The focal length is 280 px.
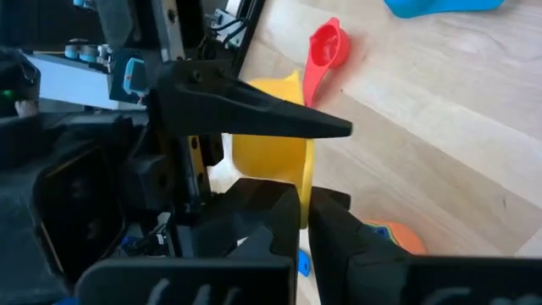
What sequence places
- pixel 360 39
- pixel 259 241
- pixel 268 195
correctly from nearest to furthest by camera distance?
pixel 259 241 < pixel 268 195 < pixel 360 39

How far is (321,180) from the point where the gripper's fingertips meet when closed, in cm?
30.2

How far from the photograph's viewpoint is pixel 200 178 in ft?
0.499

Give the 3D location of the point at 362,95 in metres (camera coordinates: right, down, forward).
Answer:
(0.118, -0.077, 0.359)

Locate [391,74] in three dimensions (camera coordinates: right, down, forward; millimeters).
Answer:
(144, -95, 327)

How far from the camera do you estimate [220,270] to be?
3.5 centimetres

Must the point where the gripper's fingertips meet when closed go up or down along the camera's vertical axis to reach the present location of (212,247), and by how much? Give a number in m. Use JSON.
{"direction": "down", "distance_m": 0.028}

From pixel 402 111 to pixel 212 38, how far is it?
1.503 ft

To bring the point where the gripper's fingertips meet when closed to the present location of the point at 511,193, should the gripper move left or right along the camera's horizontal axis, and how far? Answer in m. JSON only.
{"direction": "right", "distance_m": 0.193}

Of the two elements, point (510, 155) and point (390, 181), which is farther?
point (390, 181)

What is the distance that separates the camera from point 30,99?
0.185 m

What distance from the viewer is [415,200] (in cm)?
29.3

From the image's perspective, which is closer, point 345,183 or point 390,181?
point 390,181

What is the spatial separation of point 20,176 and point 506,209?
1.050 ft

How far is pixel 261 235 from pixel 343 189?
0.319 metres

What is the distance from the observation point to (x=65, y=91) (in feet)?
14.981

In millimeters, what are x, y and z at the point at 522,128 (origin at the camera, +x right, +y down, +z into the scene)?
(211, -22, 228)

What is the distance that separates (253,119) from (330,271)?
6.8 centimetres

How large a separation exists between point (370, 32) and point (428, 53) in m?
0.089

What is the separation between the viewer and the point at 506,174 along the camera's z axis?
23.4 centimetres

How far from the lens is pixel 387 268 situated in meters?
0.041

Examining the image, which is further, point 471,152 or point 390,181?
point 390,181

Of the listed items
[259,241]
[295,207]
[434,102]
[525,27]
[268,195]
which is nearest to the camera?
[259,241]

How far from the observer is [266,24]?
1.819 feet

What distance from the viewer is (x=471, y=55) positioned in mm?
262

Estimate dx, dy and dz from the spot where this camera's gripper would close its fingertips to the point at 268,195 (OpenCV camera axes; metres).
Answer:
(-0.013, 0.002, 0.031)

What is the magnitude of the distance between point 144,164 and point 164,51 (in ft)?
0.171
